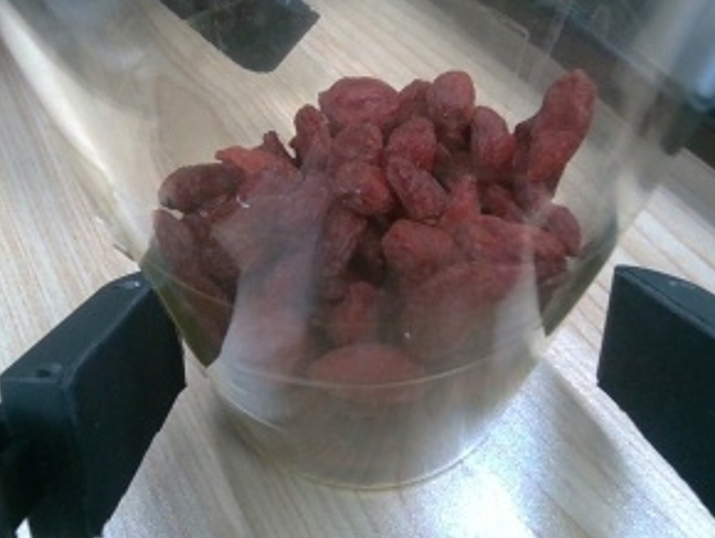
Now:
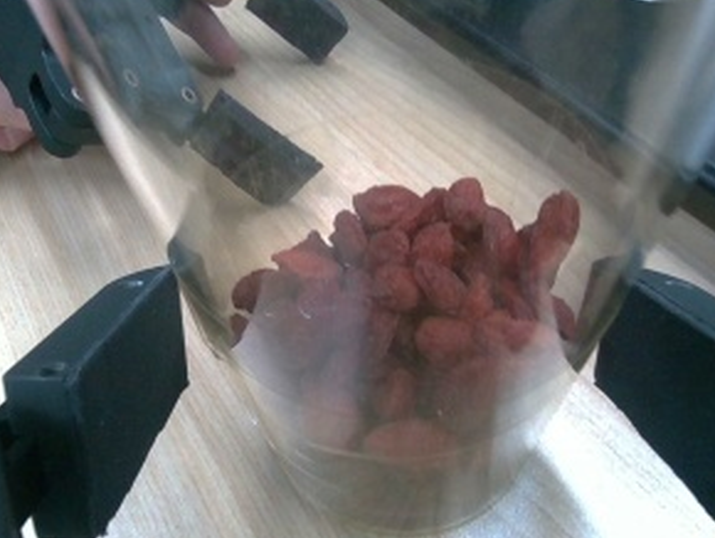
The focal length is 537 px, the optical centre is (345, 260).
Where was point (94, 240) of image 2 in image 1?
[29, 154]
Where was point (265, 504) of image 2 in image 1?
[203, 450]
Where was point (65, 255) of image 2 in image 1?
out of view
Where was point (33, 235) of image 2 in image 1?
out of view
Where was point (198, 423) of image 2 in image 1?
hidden
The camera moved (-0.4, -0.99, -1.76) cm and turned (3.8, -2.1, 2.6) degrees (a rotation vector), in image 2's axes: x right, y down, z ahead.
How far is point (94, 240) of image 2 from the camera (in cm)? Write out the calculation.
Match in image 1: (29, 154)
Lens distortion: small
Corrected for the turn = (29, 154) rotated by (-3.8, 2.1, -2.6) degrees = (54, 206)
Shift in x = 54 - 94 = -40 px
Pixels from centre = 54 - 345 = -291 px
Depth = (focal length × move right - pixels from centre × move ahead) / shift = (537 × (-0.4) - (-291) × (-1.76)) / (-40) = (-214.8 - 512.16) / (-40) = -726.96 / (-40) = 18.2 cm
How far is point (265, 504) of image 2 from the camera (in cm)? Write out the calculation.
Match in image 1: (203, 450)
Lens distortion: small
Corrected for the turn = (203, 450) rotated by (-3.8, 2.1, -2.6) degrees = (230, 495)
Shift in x = 230 - 265 = -35 px
Pixels from centre = 230 - 345 = -115 px
Depth = (focal length × move right - pixels from centre × move ahead) / shift = (537 × (-0.4) - (-115) × (-1.76)) / (-35) = (-214.8 - 202.4) / (-35) = -417.2 / (-35) = 11.9 cm
